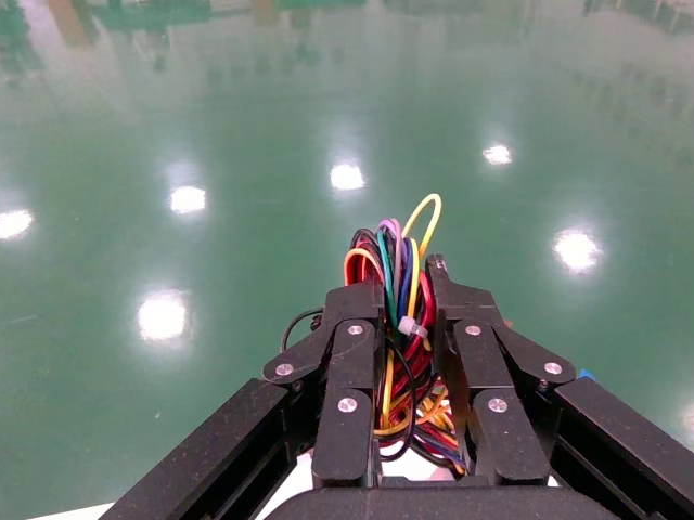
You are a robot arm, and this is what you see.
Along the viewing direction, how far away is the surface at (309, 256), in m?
Depth: 1.08 meters.

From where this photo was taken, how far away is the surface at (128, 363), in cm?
About 88 centimeters from the camera.

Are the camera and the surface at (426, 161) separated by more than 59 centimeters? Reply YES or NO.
YES

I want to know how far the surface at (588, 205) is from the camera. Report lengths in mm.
Its depth is about 1199 millimeters.

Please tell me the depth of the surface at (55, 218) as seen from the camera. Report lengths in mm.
It's roughly 1202 millimeters from the lens.

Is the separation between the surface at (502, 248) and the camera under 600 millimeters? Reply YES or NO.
NO

